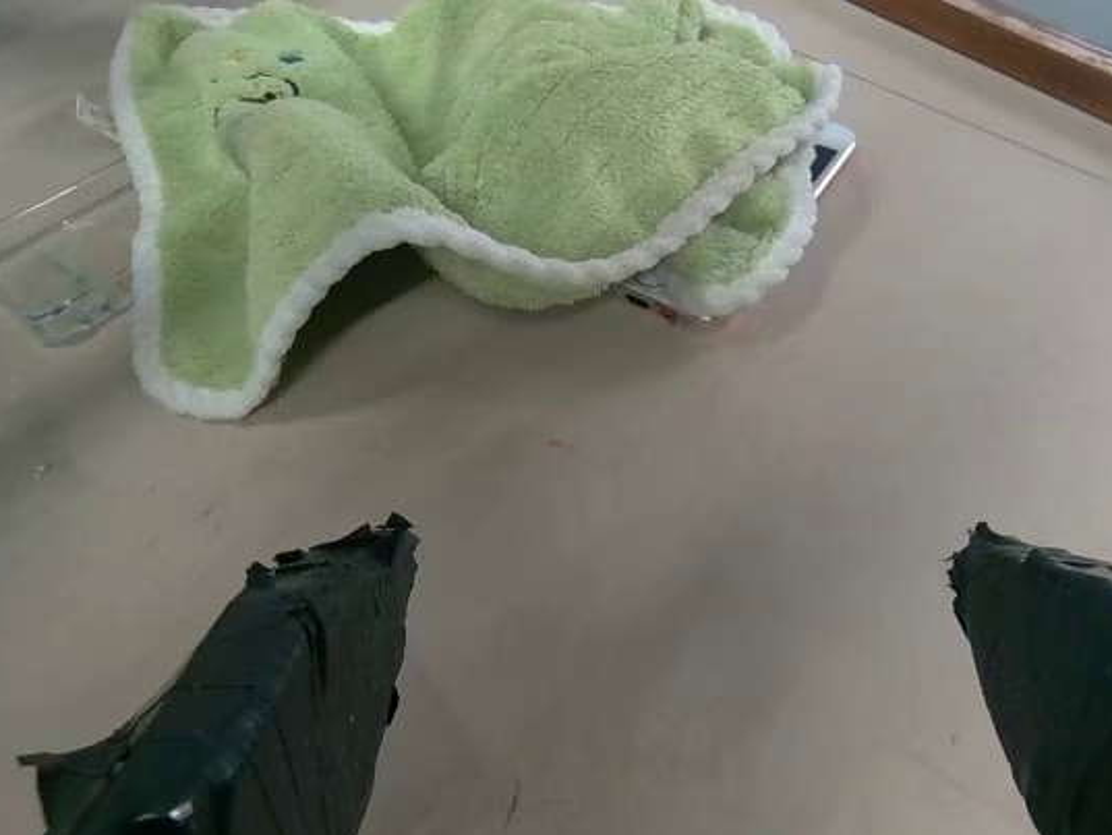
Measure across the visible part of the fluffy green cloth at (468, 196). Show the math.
Real span ≈ 20.7 cm
Endpoints: (143, 214), (809, 179)
Span in the image = √((809 − 143)² + (214 − 179)²) = 667 px
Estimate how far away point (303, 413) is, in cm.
23.1
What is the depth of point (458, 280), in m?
0.23
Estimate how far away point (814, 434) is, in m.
0.22
